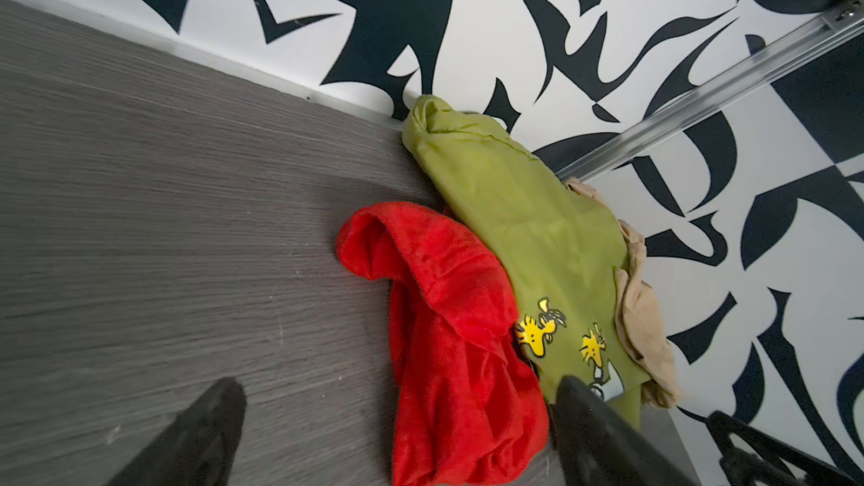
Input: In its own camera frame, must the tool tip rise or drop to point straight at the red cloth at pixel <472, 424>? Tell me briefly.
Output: Direction: down.
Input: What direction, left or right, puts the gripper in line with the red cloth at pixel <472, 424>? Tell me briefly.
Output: right
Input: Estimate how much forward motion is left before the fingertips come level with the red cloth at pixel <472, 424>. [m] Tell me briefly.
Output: I'd say 0.068 m.
